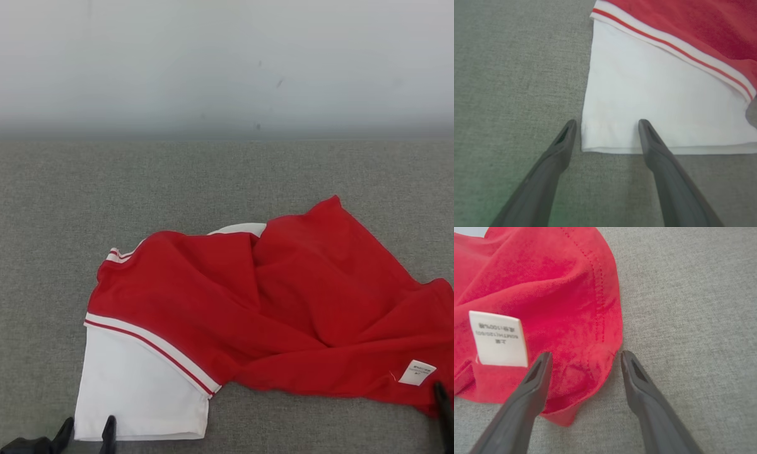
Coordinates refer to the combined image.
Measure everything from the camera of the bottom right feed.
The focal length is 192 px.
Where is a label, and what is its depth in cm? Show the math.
Position in the image: (499, 339)
Opposite edges: (474, 337), (524, 340)
Span in pixels = sqrt((524 - 474)^2 + (340 - 337)^2) = 50 px
Real span ≈ 2.7 cm
Depth = focal length * real span / span in pixels = 192 * 2.7 / 50 = 10.4 cm
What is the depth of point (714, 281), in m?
0.13
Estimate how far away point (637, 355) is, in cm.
11.3
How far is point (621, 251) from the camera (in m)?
0.17
